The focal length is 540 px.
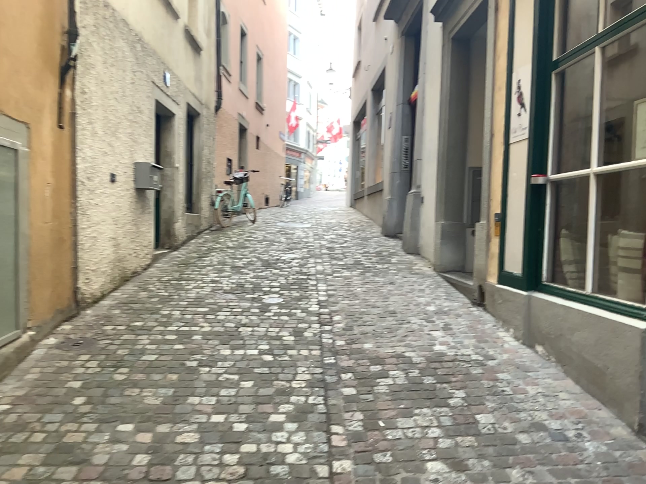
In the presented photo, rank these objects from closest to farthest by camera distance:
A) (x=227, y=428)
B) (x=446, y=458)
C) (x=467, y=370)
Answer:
(x=446, y=458), (x=227, y=428), (x=467, y=370)

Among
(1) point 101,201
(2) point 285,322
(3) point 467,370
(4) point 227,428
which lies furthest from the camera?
(1) point 101,201

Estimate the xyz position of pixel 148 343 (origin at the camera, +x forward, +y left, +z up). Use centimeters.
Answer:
(385, 121, -72)

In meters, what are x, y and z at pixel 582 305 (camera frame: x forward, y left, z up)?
(3.14, -1.54, -0.37)

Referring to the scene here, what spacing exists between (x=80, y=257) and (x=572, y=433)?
3818 mm

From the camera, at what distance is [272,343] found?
12.9 ft

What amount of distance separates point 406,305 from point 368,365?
1.46 metres

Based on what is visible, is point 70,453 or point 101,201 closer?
point 70,453

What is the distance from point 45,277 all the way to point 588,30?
406 centimetres

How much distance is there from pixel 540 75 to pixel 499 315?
1.82m

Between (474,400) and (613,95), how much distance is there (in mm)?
2448

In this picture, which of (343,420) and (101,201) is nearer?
(343,420)

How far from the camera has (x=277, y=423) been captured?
8.98ft

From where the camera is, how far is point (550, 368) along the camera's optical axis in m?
3.39

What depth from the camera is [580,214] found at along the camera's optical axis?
147 inches

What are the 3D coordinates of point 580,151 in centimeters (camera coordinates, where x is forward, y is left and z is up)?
(374, -182, 63)

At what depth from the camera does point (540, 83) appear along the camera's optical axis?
375 cm

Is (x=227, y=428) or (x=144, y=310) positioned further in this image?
(x=144, y=310)

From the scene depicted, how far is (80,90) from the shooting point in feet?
14.5

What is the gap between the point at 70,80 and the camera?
430 centimetres

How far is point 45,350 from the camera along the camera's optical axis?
3.63m

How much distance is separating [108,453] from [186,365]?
41.3 inches

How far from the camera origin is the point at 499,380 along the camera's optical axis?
10.6 ft
